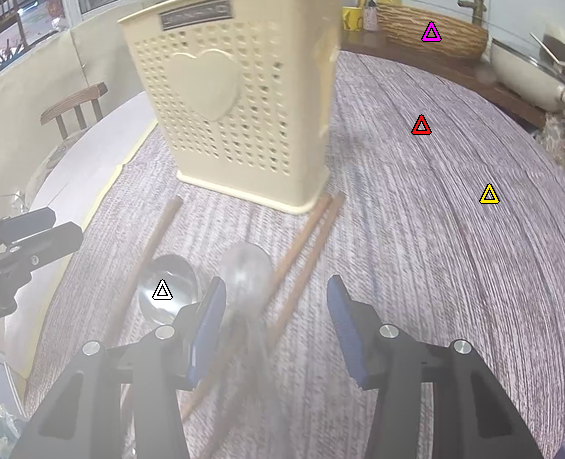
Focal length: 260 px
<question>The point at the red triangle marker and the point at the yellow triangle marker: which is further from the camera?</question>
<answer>point at the red triangle marker</answer>
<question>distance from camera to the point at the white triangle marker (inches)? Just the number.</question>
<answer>5.3</answer>
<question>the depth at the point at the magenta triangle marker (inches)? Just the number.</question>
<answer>17.3</answer>
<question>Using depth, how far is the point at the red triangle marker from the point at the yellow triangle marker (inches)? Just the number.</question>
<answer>5.0</answer>
